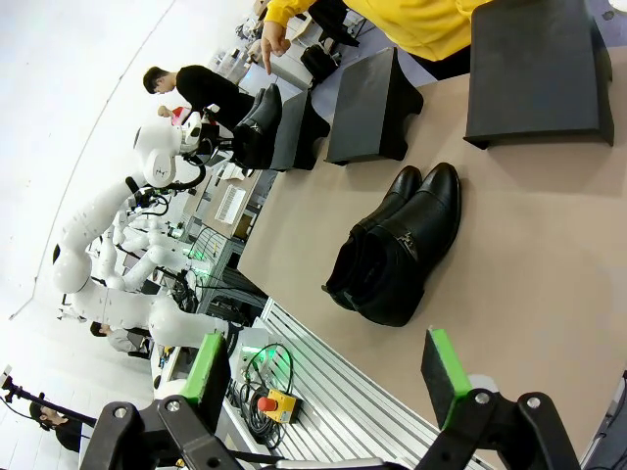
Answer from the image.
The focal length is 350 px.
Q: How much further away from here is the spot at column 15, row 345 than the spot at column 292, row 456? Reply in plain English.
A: Compared with the spot at column 292, row 456, the spot at column 15, row 345 is farther from the lens by 79.5 inches.
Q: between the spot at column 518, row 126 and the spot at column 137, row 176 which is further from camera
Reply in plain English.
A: For the spot at column 518, row 126 versus the spot at column 137, row 176, the deeper object is the spot at column 137, row 176.
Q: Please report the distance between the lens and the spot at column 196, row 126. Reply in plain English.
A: The distance between the lens and the spot at column 196, row 126 is 35.6 inches.
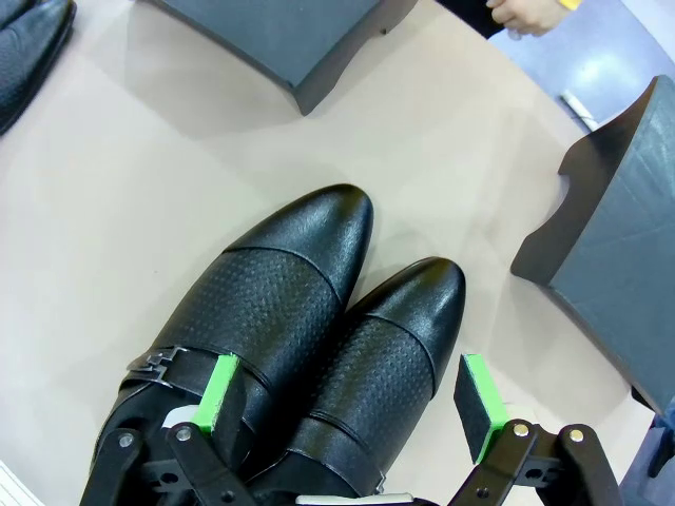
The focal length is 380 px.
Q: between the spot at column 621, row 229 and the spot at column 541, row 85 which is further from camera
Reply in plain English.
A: For the spot at column 621, row 229 versus the spot at column 541, row 85, the deeper object is the spot at column 541, row 85.
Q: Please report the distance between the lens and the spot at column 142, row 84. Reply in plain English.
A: The distance between the lens and the spot at column 142, row 84 is 10.4 inches.
